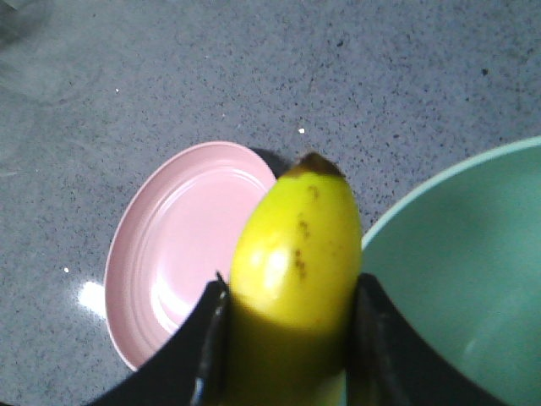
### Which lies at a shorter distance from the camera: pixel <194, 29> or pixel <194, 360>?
Pixel <194, 360>.

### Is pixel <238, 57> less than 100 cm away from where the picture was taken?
Yep.

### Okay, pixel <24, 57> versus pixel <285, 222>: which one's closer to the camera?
Pixel <285, 222>.

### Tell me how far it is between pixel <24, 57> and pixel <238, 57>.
62.7 cm.

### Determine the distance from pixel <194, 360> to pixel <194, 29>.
51.4 cm.

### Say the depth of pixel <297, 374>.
7.0 cm.

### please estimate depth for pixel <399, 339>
7.7 cm.

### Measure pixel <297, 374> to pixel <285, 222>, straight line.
3.3 cm.

